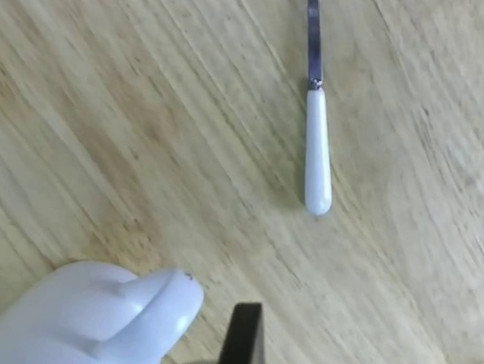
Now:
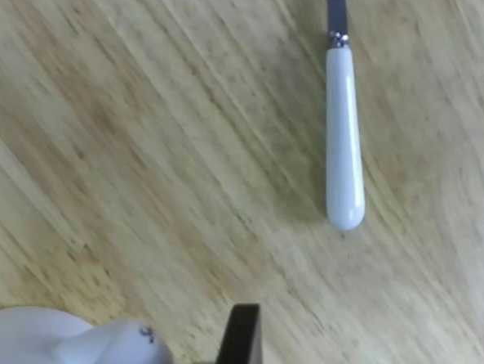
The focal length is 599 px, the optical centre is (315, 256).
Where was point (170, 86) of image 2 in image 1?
[198, 111]
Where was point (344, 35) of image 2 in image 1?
[319, 81]
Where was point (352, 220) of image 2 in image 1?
[322, 209]
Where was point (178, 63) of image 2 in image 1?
[205, 96]
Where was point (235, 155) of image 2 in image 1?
[242, 160]
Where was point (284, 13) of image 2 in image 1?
[279, 64]
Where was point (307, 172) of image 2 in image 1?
[292, 173]
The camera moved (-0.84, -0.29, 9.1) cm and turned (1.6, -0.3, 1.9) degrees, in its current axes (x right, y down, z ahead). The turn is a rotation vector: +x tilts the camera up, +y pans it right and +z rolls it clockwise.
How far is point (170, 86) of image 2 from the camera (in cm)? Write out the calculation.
Same point in image 1: (198, 111)
Lens distortion: small
Without the rotation = (198, 111) rotated by (-1.6, 0.3, -1.9) degrees = (198, 133)
Shift in y = 133 - 86 = 47 px
Pixels from centre = 133 - 256 = -123 px
Depth = (focal length · move down - pixels from centre · move ahead) / shift = (599 · (-0.29) - (-123) · 9.1) / 47 = (-173.71 - (-1119.3)) / 47 = 945.59 / 47 = 20.1 cm
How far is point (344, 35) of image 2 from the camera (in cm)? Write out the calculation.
Same point in image 1: (319, 81)
Lens distortion: small
Without the rotation = (319, 81) rotated by (-1.6, 0.3, -1.9) degrees = (317, 99)
Shift in y = 99 - 35 = 64 px
Pixels from centre = 99 - 256 = -157 px
Depth = (focal length · move down - pixels from centre · move ahead) / shift = (599 · (-0.29) - (-157) · 9.1) / 64 = (-173.71 - (-1428.7)) / 64 = 1254.99 / 64 = 19.6 cm
